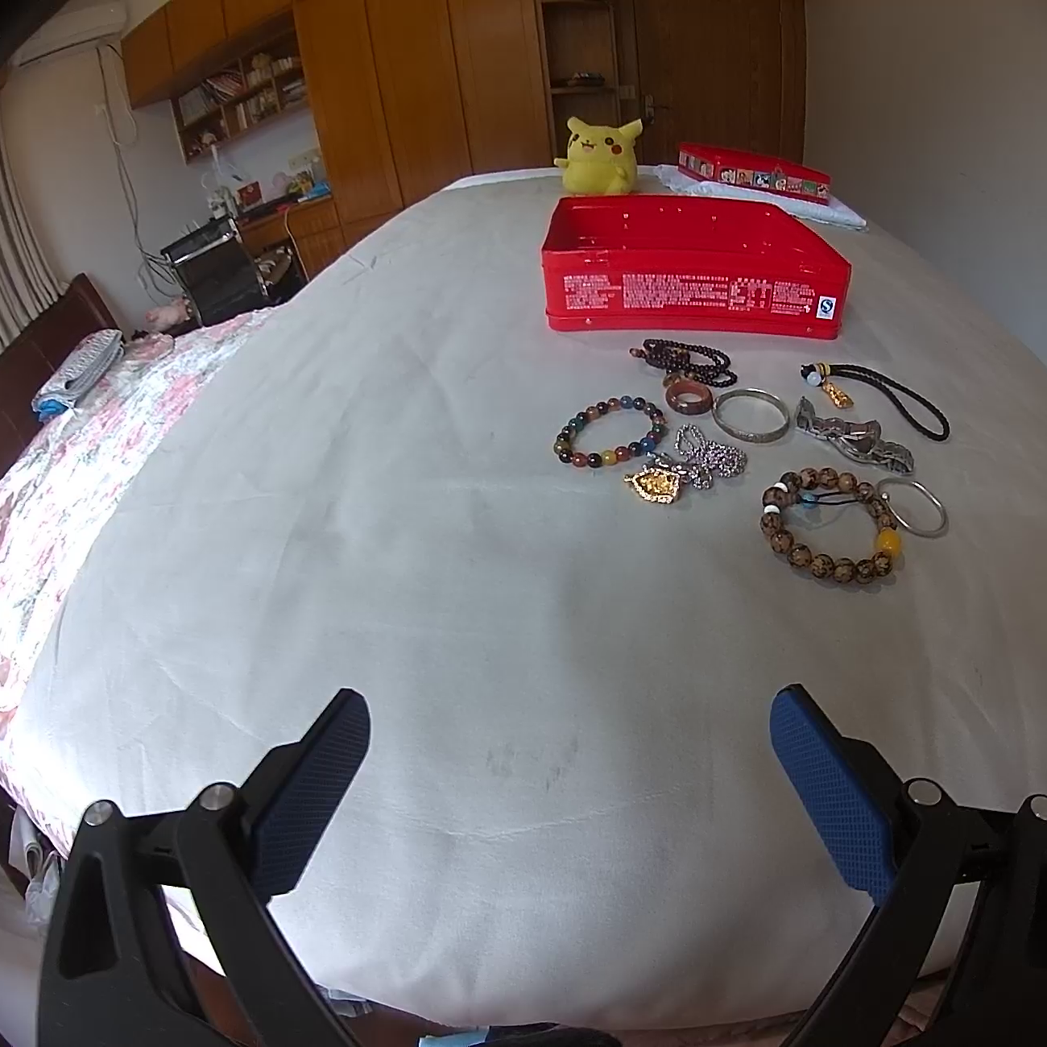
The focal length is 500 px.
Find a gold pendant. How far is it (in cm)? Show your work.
Location: (653, 485)
Edges: (623, 477), (679, 491)
Size in the image = √((679 - 623)² + (491 - 477)²) = 58 px
True size ≈ 2.9 cm
Depth = focal length × true size / size in the image = 500 × 2.9 / 58 = 25.0 cm
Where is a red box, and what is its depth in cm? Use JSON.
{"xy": [680, 263], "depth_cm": 31.2}
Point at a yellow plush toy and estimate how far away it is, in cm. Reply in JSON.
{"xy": [600, 165], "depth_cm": 63.3}
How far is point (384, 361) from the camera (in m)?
0.359
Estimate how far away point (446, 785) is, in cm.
16.2
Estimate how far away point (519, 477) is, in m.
0.258
